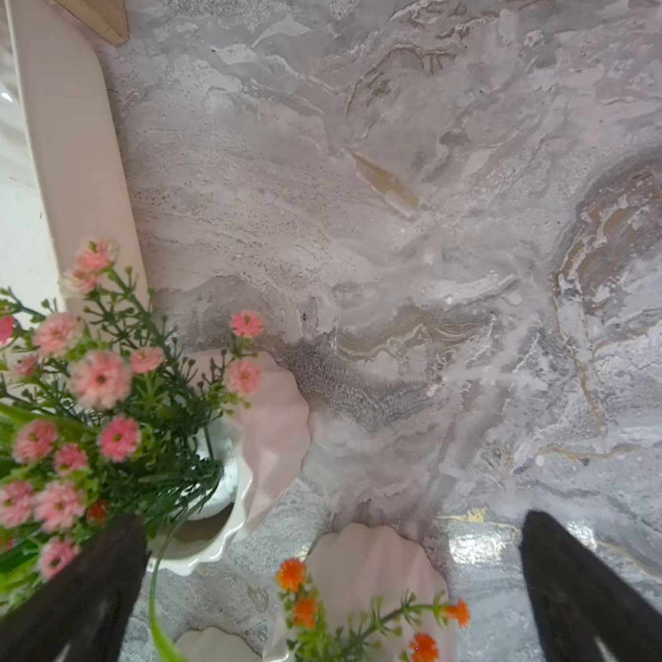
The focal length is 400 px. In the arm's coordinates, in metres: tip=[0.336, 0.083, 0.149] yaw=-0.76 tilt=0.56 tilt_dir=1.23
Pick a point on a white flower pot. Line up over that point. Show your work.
White flower pot: pixel (360, 562)
Where the gripper would land: (390, 417)
Error right in the image: about -0.011 m
Error up in the image: about -0.057 m
Image right, in the arm's axes = (cos(yaw), sin(yaw)) = (cos(-0.76), sin(-0.76)) = (0.725, -0.689)
Image up, in the arm's axes = (-sin(yaw), cos(yaw)) = (0.689, 0.725)
Move = error right * image right + error up * image up = -0.011 * (0.725, -0.689) + (-0.057) * (0.689, 0.725) = (-0.047, -0.034) m
Goal = tip + move = (0.336, 0.083) + (-0.047, -0.034) = (0.289, 0.049) m
Length of the move = sqrt((-0.047)^2 + (-0.034)^2) = 0.058 m
Lined up before the move (within 0.02 m)? 0.058 >= 0.02, so no
